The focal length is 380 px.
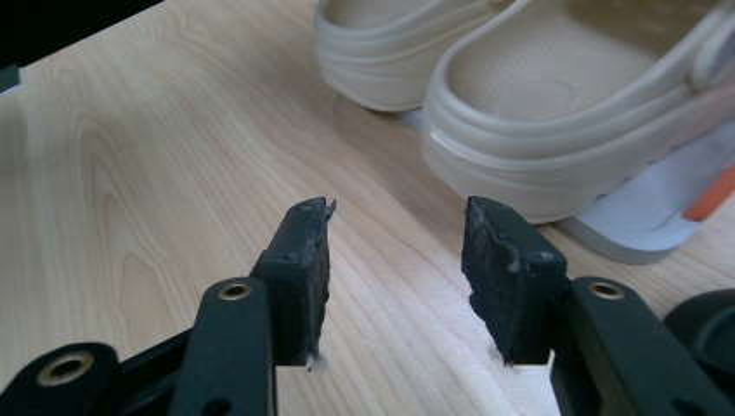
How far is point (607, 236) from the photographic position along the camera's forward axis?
16.0 cm

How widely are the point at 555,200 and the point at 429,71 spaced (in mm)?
100

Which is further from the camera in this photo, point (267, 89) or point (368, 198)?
point (267, 89)

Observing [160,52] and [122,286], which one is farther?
[160,52]

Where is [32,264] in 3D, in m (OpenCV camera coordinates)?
(-0.203, 0.035, 0.227)

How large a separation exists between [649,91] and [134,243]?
26.2cm

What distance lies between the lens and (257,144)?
252 millimetres

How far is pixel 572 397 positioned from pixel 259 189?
197mm

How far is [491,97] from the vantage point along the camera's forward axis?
0.572 ft

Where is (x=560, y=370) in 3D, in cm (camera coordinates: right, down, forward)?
(3.6, 3.0, 7.0)

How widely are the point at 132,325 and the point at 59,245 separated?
91 millimetres

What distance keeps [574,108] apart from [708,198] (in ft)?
0.21

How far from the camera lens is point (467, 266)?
0.10 m

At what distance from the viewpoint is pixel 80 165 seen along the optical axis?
10.83 inches

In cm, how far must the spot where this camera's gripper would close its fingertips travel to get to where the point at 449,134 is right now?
5.7

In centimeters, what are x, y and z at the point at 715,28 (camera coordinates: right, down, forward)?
(12.1, -6.2, 13.0)

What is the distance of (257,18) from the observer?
14.07 inches

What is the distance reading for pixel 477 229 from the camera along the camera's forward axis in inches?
3.66

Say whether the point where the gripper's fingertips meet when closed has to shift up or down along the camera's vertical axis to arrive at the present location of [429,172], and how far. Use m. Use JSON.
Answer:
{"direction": "up", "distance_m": 0.026}

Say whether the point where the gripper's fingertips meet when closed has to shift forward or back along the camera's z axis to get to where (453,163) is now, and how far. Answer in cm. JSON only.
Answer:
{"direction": "forward", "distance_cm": 4.3}

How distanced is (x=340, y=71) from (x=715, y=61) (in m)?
0.16

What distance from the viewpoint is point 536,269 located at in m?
0.07

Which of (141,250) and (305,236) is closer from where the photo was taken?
(305,236)

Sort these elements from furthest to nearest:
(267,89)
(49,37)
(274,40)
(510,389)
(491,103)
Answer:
1. (49,37)
2. (274,40)
3. (267,89)
4. (491,103)
5. (510,389)

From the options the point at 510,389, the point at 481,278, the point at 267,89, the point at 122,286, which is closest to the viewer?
the point at 481,278

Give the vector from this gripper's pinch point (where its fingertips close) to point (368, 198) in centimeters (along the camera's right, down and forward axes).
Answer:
(-0.8, -1.2, 9.7)

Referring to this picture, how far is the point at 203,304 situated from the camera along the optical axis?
0.216ft
